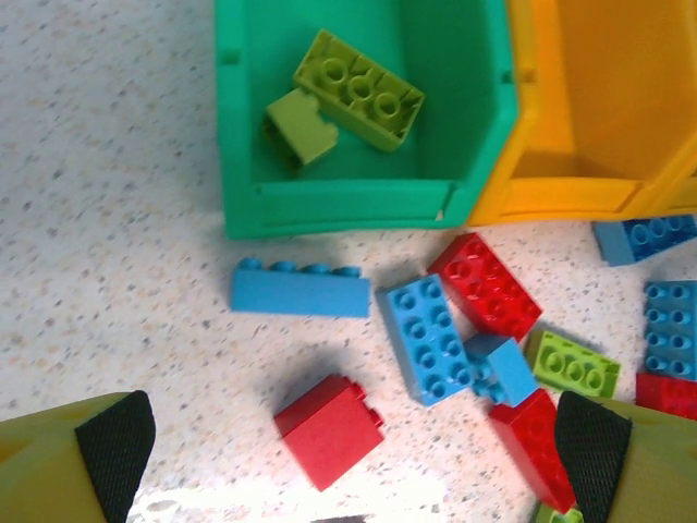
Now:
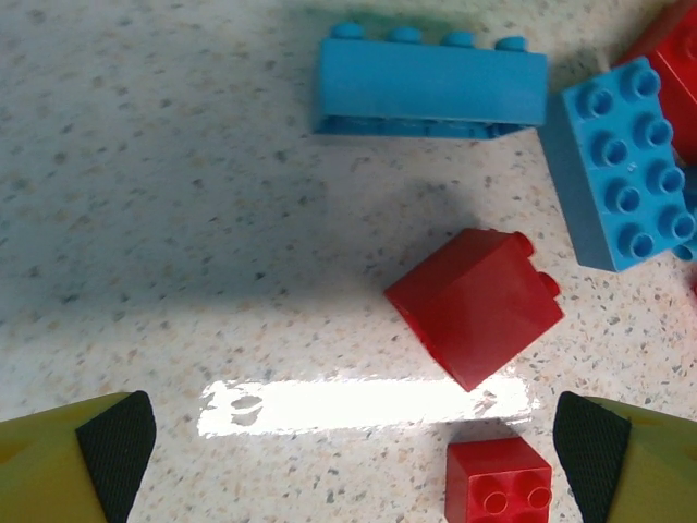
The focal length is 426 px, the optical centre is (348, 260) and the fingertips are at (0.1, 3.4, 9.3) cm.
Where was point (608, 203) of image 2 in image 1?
[417, 362]
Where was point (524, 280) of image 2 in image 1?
[358, 414]
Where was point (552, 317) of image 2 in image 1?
[375, 441]
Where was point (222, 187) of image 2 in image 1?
[163, 344]
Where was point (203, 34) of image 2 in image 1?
[162, 245]
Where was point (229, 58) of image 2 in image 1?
[177, 261]
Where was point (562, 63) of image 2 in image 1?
[395, 268]
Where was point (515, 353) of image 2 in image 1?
[352, 465]
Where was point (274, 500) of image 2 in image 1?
out of view
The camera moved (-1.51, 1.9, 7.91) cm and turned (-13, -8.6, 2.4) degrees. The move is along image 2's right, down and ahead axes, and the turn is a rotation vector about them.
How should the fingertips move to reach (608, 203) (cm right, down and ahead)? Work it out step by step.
In image 1: (417, 362)
Lens distortion: small
With the camera's turn undone = (417, 362) rotated by (13, 8.6, -2.4) degrees = (484, 261)
Disparity in x = 484 - 608 = -124 px
Pixels from centre = 484 - 348 = 136 px
Depth = (focal length * move right - pixels from centre * move ahead) / disparity = (426 * (-1.51) - 136 * 7.91) / (-124) = (-643.26 - 1075.76) / (-124) = -1719.02 / (-124) = 13.9 cm
Right of the camera = (x - centre x) * depth / focal length = (608 - 348) * 13.9 / 426 = 8.5 cm
Down from the camera = (y - centre y) * depth / focal length = (203 - 260) * 13.9 / 426 = -1.9 cm
From the fingertips = (right, down, depth) - fingertips = (8.5, -1.9, 13.9) - (0.1, 3.4, 9.3) = (8.4, -5.3, 4.6) cm
Would closing now pinch that exact spot? no
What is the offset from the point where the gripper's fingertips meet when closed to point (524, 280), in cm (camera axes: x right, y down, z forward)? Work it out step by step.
In image 1: (358, 414)
Lens distortion: small
With the camera's turn undone = (358, 414) rotated by (13, 8.6, -2.4) degrees = (425, 311)
Disparity in x = 425 - 524 = -99 px
Pixels from centre = 425 - 348 = 77 px
Depth = (focal length * move right - pixels from centre * move ahead) / disparity = (426 * (-1.51) - 77 * 7.91) / (-99) = (-643.26 - 609.07) / (-99) = -1252.33 / (-99) = 12.6 cm
Right of the camera = (x - centre x) * depth / focal length = (524 - 348) * 12.6 / 426 = 5.2 cm
Down from the camera = (y - centre y) * depth / focal length = (280 - 260) * 12.6 / 426 = 0.6 cm
From the fingertips = (right, down, depth) - fingertips = (5.2, 0.6, 12.6) - (0.1, 3.4, 9.3) = (5.1, -2.8, 3.3) cm
Would closing now pinch that exact spot? no
